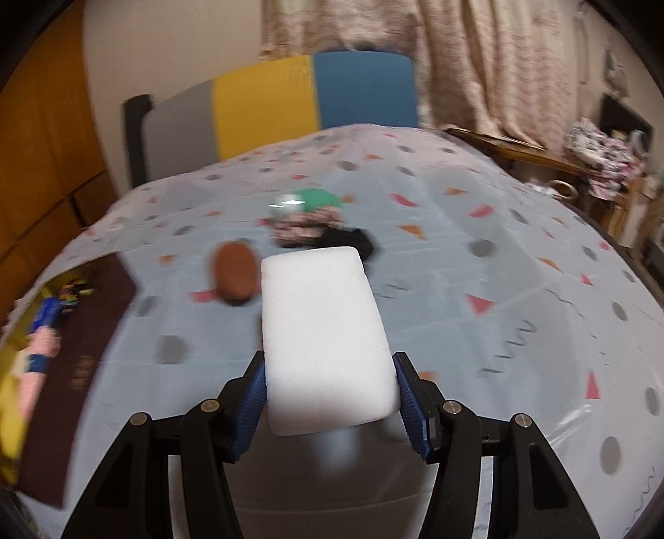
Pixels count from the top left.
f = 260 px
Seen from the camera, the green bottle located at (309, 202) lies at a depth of 0.294 metres.
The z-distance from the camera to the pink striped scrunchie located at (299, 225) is 0.271 metres.
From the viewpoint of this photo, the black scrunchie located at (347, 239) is 0.215 metres away.
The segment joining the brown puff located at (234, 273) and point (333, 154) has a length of 0.406 metres.
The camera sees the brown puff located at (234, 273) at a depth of 0.204 metres.
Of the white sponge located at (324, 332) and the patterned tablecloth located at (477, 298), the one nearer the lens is the white sponge.
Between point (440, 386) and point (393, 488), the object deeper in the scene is point (440, 386).
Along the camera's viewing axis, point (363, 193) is 0.342 metres out.
